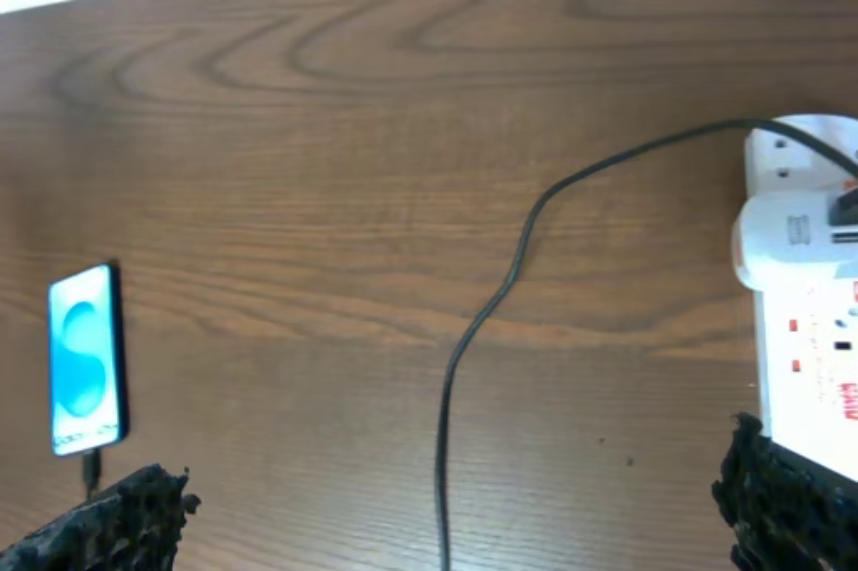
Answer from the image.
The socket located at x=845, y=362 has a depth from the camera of 28.4 cm.
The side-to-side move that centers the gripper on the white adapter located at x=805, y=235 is 19.1 cm to the right.
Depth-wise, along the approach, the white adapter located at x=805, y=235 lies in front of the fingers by 19.4 cm.
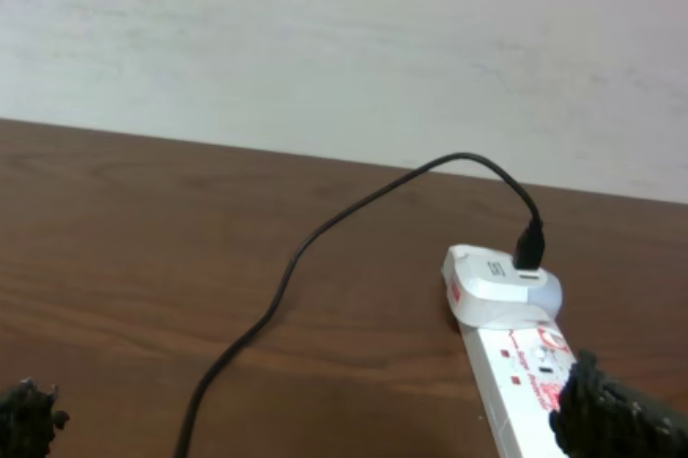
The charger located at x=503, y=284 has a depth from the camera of 32.8 cm.
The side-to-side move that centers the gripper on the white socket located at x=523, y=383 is 13.5 cm to the right.
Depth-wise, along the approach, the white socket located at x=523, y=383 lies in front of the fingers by 16.4 cm.
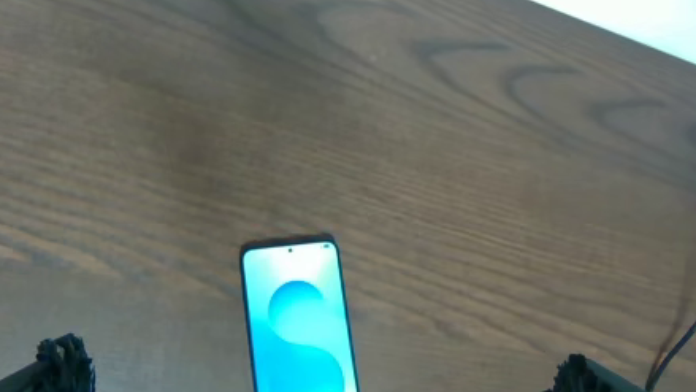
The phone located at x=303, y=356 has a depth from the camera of 36.8 cm.
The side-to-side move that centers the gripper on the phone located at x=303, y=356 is 1.2 cm to the left.
